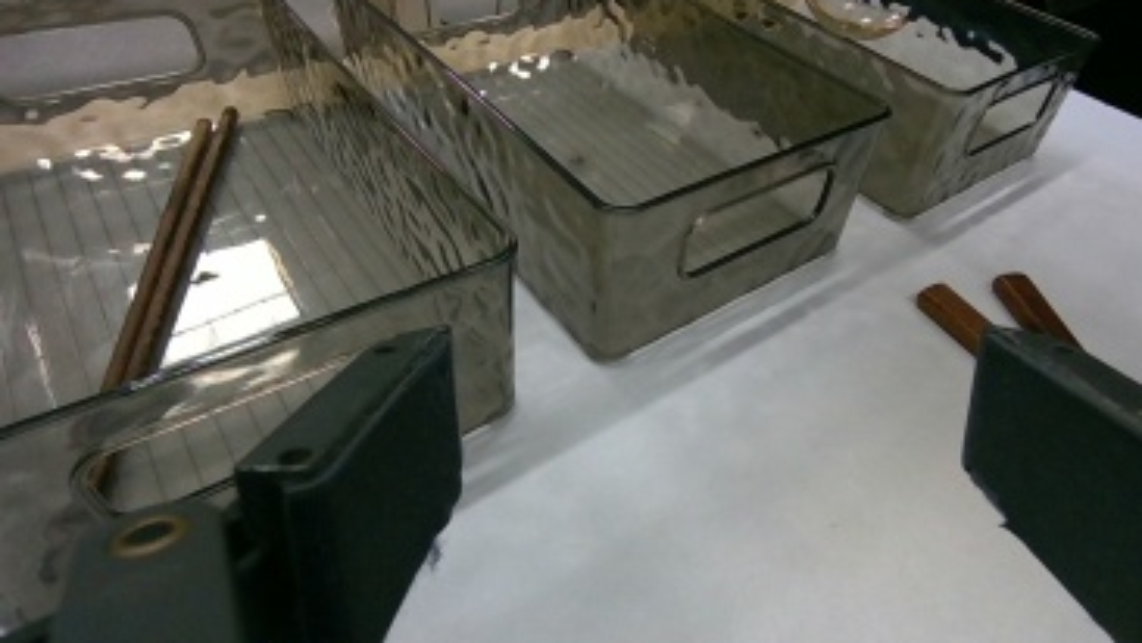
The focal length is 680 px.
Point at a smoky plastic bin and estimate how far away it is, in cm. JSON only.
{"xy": [659, 145], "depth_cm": 39.7}
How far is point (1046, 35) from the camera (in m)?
0.411
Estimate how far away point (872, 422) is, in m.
0.266
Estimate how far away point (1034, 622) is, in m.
0.213
